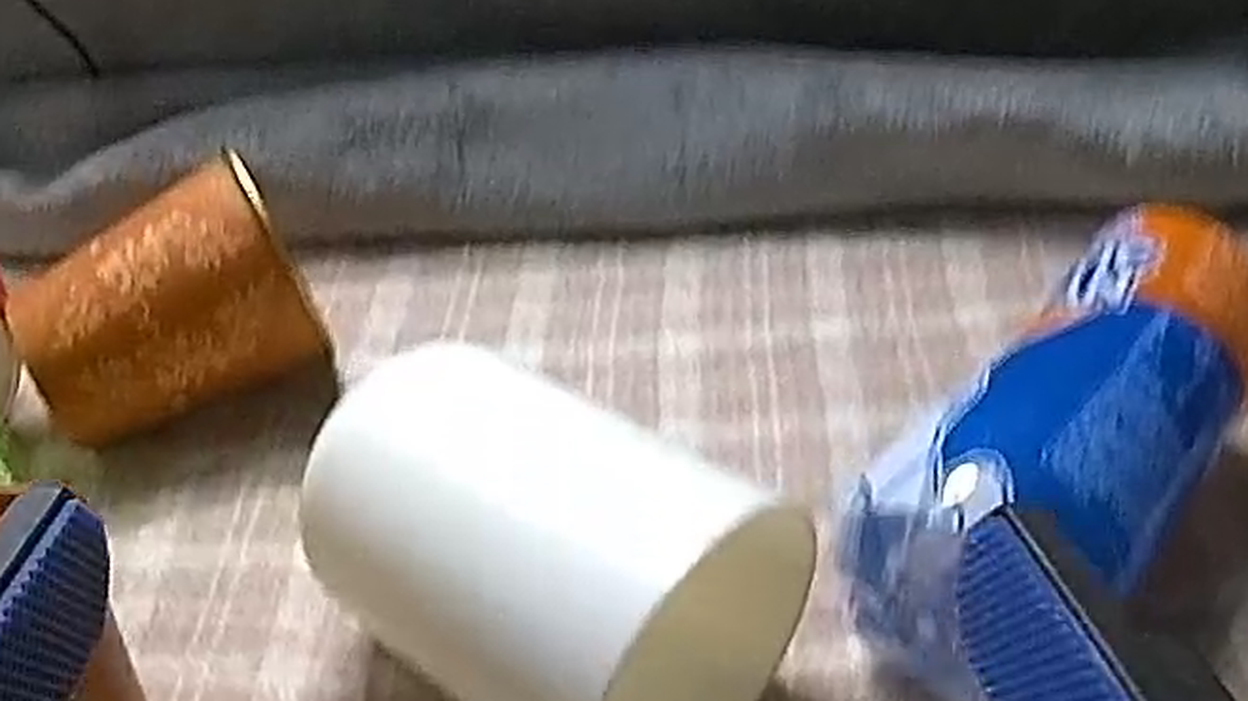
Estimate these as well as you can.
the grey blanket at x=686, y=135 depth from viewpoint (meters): 0.381
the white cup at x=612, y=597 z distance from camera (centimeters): 19.3
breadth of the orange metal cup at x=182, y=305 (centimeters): 5.8
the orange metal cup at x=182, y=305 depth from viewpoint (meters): 0.317
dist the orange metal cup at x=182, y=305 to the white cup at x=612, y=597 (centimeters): 17.0
